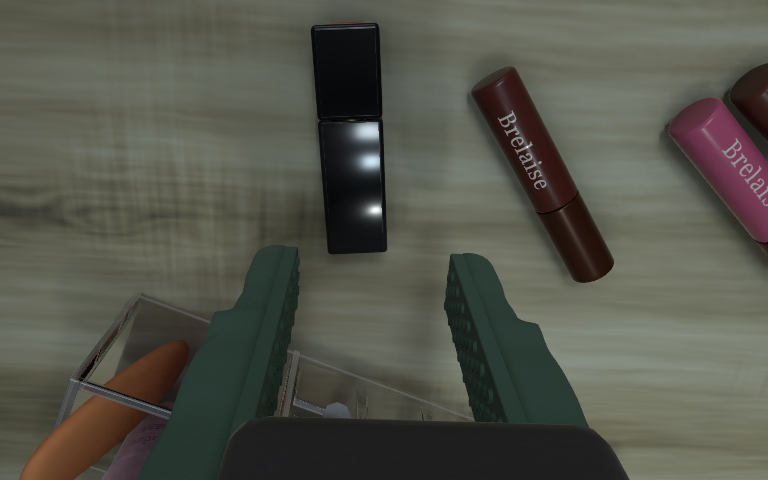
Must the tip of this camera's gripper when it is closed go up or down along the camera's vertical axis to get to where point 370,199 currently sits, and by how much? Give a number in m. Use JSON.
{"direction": "up", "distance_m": 0.023}

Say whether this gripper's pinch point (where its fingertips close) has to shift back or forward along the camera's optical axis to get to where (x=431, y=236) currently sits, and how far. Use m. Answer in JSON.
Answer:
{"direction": "forward", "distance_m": 0.053}

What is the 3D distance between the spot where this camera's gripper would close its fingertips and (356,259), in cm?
5.6

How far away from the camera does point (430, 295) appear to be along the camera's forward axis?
230mm

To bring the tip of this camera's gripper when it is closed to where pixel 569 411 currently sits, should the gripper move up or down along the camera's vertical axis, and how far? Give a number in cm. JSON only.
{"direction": "down", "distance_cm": 1.9}

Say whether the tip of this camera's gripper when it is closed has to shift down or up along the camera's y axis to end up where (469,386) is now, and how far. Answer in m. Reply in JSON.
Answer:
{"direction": "down", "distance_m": 0.021}

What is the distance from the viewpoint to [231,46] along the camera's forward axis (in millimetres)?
194

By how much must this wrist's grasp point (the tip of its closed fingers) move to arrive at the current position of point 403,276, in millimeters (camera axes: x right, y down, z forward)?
(10, 3, 58)

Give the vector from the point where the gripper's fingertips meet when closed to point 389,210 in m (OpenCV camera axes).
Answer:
(0.005, -0.021, 0.048)

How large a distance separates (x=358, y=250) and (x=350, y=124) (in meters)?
0.04

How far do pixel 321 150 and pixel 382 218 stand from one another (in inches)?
1.16

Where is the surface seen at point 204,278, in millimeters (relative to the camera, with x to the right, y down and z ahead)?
(-67, 14, 225)

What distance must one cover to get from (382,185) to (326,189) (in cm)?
1.8

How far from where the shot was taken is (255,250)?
221 mm

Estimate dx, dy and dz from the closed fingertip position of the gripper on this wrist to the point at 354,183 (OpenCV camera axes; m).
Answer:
(-0.006, -0.028, 0.023)

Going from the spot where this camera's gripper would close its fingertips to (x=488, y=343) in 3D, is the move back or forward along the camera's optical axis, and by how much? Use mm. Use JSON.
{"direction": "back", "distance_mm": 45}

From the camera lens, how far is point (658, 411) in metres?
0.25

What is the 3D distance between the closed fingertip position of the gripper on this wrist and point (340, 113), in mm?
52

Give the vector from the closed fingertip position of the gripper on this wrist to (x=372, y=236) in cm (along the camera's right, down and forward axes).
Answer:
(-0.1, -1.1, 3.0)

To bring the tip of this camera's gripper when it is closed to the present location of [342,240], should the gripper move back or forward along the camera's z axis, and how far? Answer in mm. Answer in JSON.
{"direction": "forward", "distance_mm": 31}
